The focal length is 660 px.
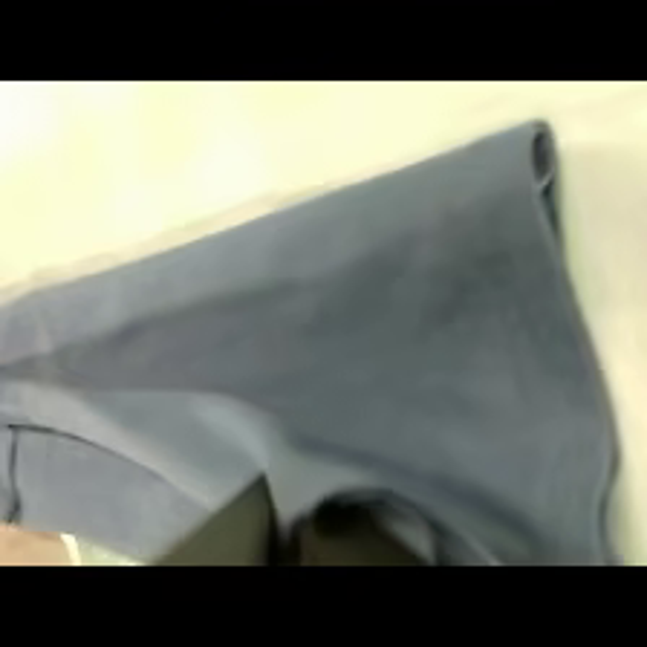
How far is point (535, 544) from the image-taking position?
0.192m

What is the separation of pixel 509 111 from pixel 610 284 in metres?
0.053

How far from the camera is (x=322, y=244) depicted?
0.717 feet

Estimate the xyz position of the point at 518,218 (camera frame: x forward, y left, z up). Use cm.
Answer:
(17.7, -6.3, 3.8)

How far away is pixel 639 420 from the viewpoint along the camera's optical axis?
6.72 inches

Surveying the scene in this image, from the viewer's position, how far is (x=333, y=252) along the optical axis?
21.6 cm

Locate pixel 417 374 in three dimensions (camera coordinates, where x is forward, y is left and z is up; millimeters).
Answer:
(211, -44, -5)

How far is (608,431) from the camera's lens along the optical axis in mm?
175

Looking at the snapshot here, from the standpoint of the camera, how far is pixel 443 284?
0.195 metres

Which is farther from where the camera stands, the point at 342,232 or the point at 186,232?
the point at 186,232

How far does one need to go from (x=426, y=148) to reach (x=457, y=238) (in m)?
0.031

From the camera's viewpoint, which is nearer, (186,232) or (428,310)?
(428,310)

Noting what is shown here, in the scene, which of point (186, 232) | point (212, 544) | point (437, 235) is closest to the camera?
point (212, 544)

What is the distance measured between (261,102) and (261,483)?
5.65 inches

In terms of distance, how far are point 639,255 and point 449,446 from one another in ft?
0.252

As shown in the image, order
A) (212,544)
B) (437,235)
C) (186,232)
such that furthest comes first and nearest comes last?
1. (186,232)
2. (437,235)
3. (212,544)

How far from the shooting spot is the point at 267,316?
24.2 centimetres

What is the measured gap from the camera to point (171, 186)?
29.5 centimetres

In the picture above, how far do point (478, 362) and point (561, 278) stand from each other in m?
0.035

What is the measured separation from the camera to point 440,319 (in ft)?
0.658

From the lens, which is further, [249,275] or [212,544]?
[249,275]

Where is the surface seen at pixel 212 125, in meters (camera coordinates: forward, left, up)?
(0.266, 0.028, 0.094)
